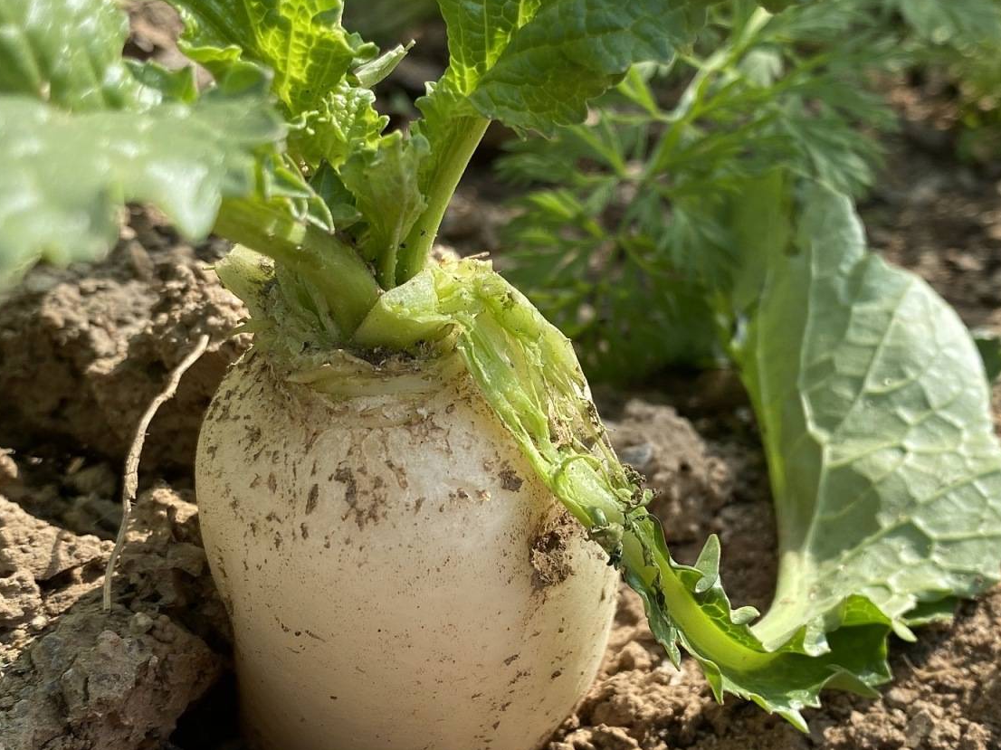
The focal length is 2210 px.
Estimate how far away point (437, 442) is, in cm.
40.4
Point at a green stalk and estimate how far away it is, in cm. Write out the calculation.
Position in the image: (441, 188)
Edge pixels: (403, 279), (473, 112)
Size in the image = √((473 - 403)² + (279 - 112)²) = 181 px
True size ≈ 3.3 cm
Depth = focal length · true size / size in the image = 2210 · 3.3 / 181 = 40.3 cm
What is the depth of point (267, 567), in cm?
40.7
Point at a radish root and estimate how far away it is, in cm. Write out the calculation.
Position in the image: (135, 463)
Edge pixels: (102, 604), (204, 333)
Size in the image = √((204 - 102)² + (604 - 333)²) = 290 px
True size ≈ 5.7 cm
Depth = focal length · true size / size in the image = 2210 · 5.7 / 290 = 43.4 cm
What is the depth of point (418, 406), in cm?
40.4
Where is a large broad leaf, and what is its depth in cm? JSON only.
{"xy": [823, 438], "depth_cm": 48.4}
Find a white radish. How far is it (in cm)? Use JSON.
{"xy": [392, 581], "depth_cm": 40.4}
